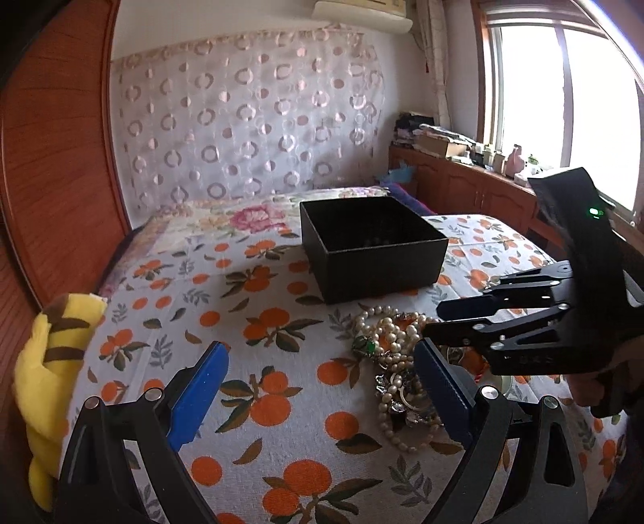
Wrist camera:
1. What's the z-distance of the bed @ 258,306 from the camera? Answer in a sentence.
The distance from the camera to the bed @ 258,306 comes out to 0.23 m.
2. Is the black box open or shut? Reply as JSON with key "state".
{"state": "open"}
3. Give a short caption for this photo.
Robot gripper facing jewelry and a box on a bed
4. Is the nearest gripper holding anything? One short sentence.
No, its blue-padded jaws are apart with nothing held between them.
